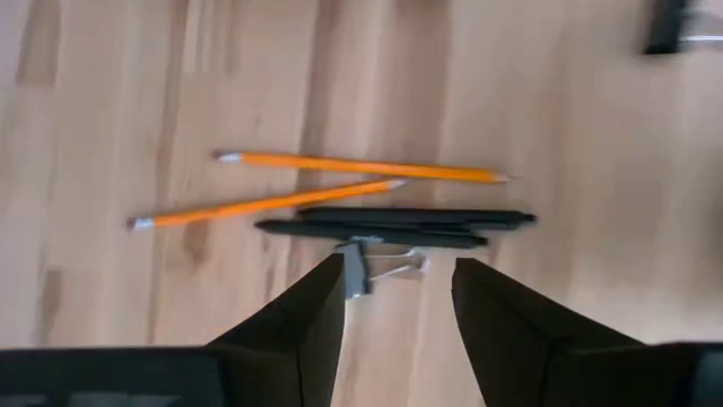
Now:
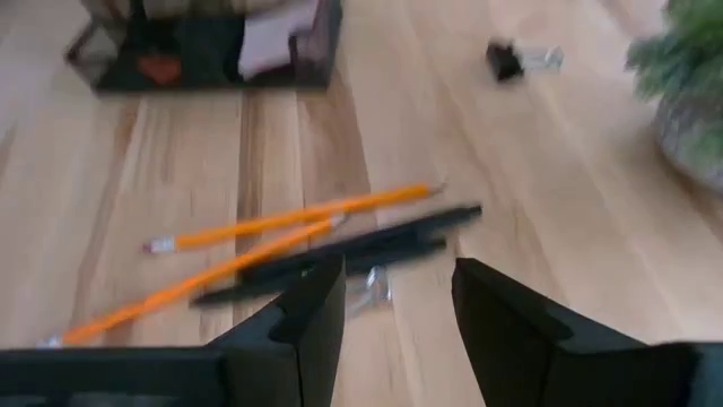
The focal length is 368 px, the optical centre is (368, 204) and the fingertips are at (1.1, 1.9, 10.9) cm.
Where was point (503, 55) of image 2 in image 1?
[663, 30]
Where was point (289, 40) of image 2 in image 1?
out of view
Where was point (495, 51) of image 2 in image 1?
[656, 18]
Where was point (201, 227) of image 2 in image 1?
[266, 146]
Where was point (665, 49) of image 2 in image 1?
out of view
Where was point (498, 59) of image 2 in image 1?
[654, 30]
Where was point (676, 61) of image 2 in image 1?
out of view
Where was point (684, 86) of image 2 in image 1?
out of view
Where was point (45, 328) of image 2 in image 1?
[136, 204]
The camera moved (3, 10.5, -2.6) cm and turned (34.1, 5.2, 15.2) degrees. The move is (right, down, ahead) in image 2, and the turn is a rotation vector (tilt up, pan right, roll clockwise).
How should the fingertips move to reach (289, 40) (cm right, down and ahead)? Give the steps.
In image 1: out of view, so can't triangulate
Depth ≈ 29.1 cm
Right of the camera = (x − centre x) × depth / focal length = (289 − 368) × 29.1 / 368 = -6.2 cm
Down from the camera = (y − centre y) × depth / focal length = (40 − 204) × 29.1 / 368 = -13.0 cm
From the fingertips = (right, down, depth) − fingertips = (-6.2, -13.0, 29.1) − (1.1, 1.9, 10.9) = (-7.3, -14.9, 18.2) cm
Would the fingertips close on that exact spot? no
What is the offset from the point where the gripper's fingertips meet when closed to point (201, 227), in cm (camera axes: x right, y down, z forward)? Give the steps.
In image 1: (266, 146)
Lens distortion: small
With the camera's turn undone = (266, 146) rotated by (-34.1, -5.2, -15.2) degrees = (233, 417)
Parallax in y = 417 − 227 = 190 px
Pixels from centre = 417 − 204 = 213 px
Depth = (focal length × move down − pixels from centre × move ahead) / parallax = (368 × 10.5 − 213 × (-2.6)) / 190 = (3864 − (-553.8)) / 190 = 4417.8 / 190 = 23.3 cm
Right of the camera = (x − centre x) × depth / focal length = (201 − 368) × 23.3 / 368 = -10.6 cm
Down from the camera = (y − centre y) × depth / focal length = (227 − 204) × 23.3 / 368 = 1.5 cm
From the fingertips = (right, down, depth) − fingertips = (-10.6, 1.5, 23.3) − (1.1, 1.9, 10.9) = (-11.7, -0.4, 12.4) cm
Would the fingertips close on that exact spot? no
